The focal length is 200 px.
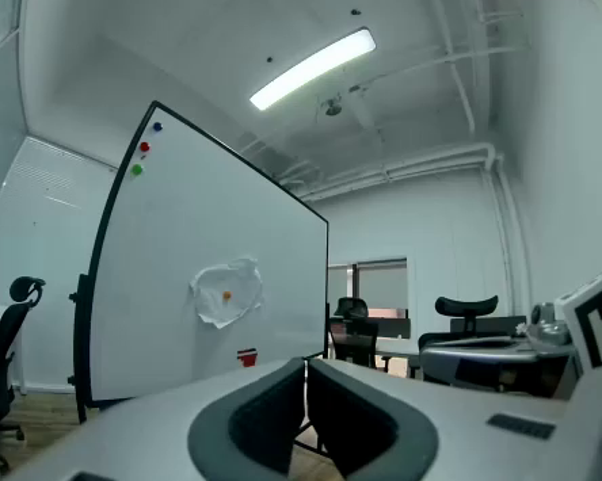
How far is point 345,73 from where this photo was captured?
2.011m

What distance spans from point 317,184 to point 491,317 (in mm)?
2838

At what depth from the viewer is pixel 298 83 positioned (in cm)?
159.6

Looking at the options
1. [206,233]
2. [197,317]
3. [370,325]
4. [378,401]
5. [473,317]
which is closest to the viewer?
[378,401]

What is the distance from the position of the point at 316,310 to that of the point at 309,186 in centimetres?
252.7

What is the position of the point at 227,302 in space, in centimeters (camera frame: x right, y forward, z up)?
(-26.4, 68.2, -21.9)

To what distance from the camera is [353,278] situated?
2927 millimetres

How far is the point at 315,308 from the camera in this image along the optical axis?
1.171m

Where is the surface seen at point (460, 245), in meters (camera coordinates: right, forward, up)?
(1.962, 2.148, -0.033)

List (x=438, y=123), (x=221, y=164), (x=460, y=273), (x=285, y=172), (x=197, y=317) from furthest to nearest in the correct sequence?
1. (x=285, y=172)
2. (x=438, y=123)
3. (x=460, y=273)
4. (x=221, y=164)
5. (x=197, y=317)

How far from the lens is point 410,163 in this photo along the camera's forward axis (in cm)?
246.5

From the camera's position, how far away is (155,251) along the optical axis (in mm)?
511

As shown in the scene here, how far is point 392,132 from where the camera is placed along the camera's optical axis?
280.5 centimetres

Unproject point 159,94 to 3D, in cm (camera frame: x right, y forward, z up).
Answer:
(-178.4, 203.2, 190.1)

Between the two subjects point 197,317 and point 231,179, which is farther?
point 231,179

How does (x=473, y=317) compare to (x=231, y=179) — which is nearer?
(x=231, y=179)

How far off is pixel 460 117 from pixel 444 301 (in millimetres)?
2859

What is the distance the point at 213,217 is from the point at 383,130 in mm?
3077

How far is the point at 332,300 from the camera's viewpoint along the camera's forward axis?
3013mm

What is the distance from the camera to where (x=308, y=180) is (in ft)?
11.106

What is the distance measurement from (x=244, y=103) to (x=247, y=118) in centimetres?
26.4

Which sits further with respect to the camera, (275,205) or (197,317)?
(275,205)

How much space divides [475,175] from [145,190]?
3345mm
